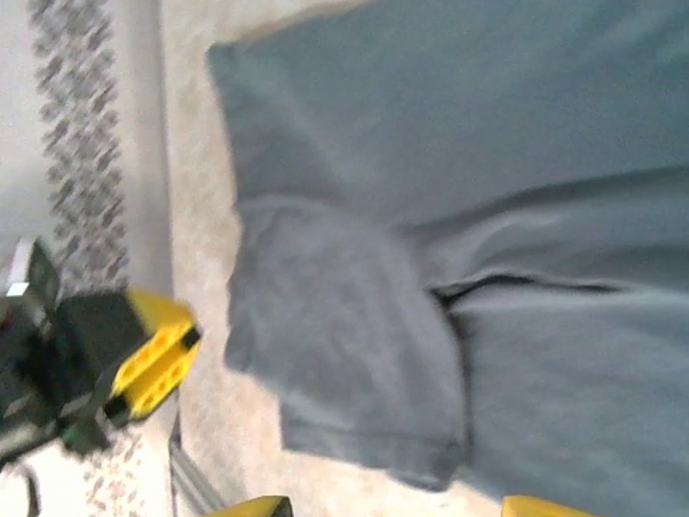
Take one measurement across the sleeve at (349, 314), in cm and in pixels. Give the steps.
Actual span ≈ 15.7 cm
Opposite edges: (343, 460), (353, 221)
Apparent span = √((353 − 343)² + (460 − 221)²) = 239 px
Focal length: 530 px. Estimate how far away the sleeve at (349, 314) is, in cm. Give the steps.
Distance = focal length × actual span / apparent span = 530 × 15.7 / 239 = 34.8 cm
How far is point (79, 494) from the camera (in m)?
0.64
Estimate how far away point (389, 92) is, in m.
0.27
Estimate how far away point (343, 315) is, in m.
0.33
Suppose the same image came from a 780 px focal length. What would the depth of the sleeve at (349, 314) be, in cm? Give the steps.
Distance = focal length × actual span / apparent span = 780 × 15.7 / 239 = 51.2 cm
